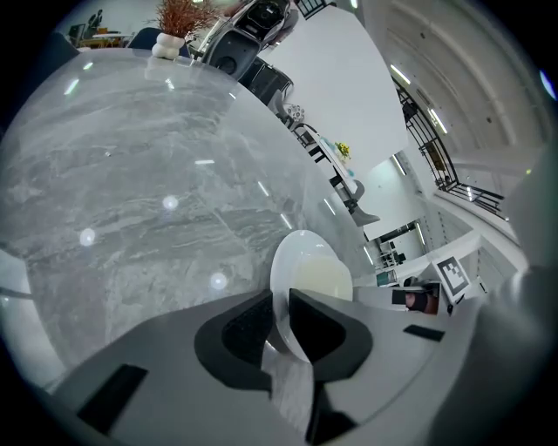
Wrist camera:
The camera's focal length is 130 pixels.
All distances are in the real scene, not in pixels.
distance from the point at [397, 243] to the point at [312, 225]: 680.0 centimeters
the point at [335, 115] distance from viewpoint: 213.2 centimeters
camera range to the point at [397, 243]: 467.7 centimeters
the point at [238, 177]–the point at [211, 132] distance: 8.6 centimeters
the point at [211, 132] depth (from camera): 15.0 centimeters
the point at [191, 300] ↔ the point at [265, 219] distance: 10.5 centimeters
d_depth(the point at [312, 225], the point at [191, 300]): 14.8 centimeters
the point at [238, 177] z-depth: 14.9 centimeters
